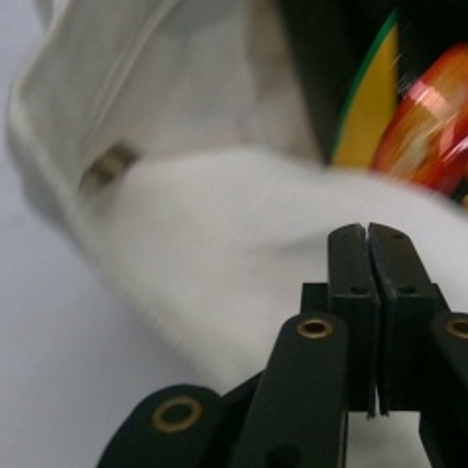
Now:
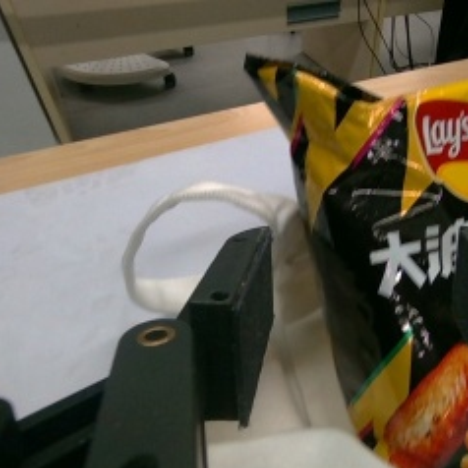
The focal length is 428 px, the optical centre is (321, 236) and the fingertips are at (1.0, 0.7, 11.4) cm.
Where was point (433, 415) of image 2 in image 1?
[426, 137]
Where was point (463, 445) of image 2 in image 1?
[466, 175]
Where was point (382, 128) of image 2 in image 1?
out of view
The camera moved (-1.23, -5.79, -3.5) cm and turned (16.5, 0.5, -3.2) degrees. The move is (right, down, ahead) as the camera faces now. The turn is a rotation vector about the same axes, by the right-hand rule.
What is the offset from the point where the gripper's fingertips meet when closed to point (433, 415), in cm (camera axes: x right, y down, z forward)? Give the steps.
Same point in image 1: (426, 137)
Lens distortion: small
Without the rotation = (426, 137) rotated by (-16.5, -0.5, 3.2) degrees = (422, 268)
Parallax in y = 268 - 415 = -147 px
Pixels from centre = 268 - 236 = 32 px
Depth = (focal length * move down - pixels from centre * move ahead) / parallax = (428 * (-5.79) - 32 * (-3.5)) / (-147) = (-2478.12 - (-112)) / (-147) = -2366.12 / (-147) = 16.1 cm
Right of the camera = (x - centre x) * depth / focal length = (433 - 321) * 16.1 / 428 = 4.2 cm
Down from the camera = (y - centre y) * depth / focal length = (415 - 236) * 16.1 / 428 = 6.7 cm
From the fingertips = (right, down, depth) - fingertips = (4.2, 6.7, 16.1) - (1.0, 0.7, 11.4) = (3.2, 6.0, 4.7) cm
Is that point where the fingertips would close? no
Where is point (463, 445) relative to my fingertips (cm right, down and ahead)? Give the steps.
Same point in image 1: (466, 175)
Lens distortion: small
Without the rotation = (466, 175) rotated by (-16.5, -0.5, 3.2) degrees = (462, 307)
Parallax in y = 307 - 445 = -138 px
Pixels from centre = 307 - 236 = 71 px
Depth = (focal length * move down - pixels from centre * move ahead) / parallax = (428 * (-5.79) - 71 * (-3.5)) / (-138) = (-2478.12 - (-248.5)) / (-138) = -2229.62 / (-138) = 16.2 cm
Right of the camera = (x - centre x) * depth / focal length = (463 - 321) * 16.2 / 428 = 5.4 cm
Down from the camera = (y - centre y) * depth / focal length = (445 - 236) * 16.2 / 428 = 7.9 cm
From the fingertips = (right, down, depth) - fingertips = (5.4, 7.9, 16.2) - (1.0, 0.7, 11.4) = (4.4, 7.2, 4.8) cm
Is that point where the fingertips would close? no
